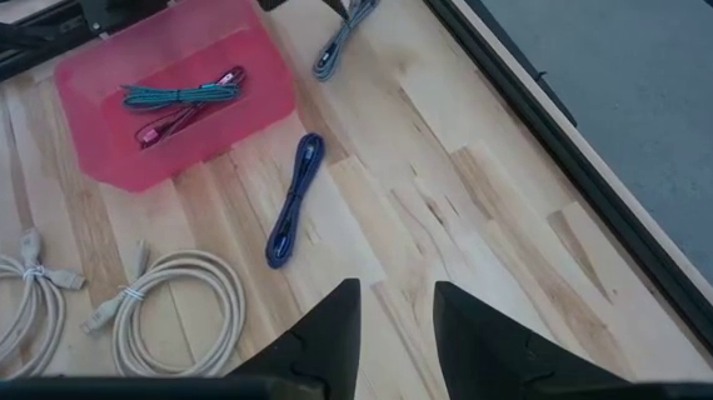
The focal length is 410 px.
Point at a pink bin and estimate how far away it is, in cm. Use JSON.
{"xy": [204, 36], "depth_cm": 56.5}
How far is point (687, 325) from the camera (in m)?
0.385
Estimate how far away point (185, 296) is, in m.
0.449
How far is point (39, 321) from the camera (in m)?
0.454
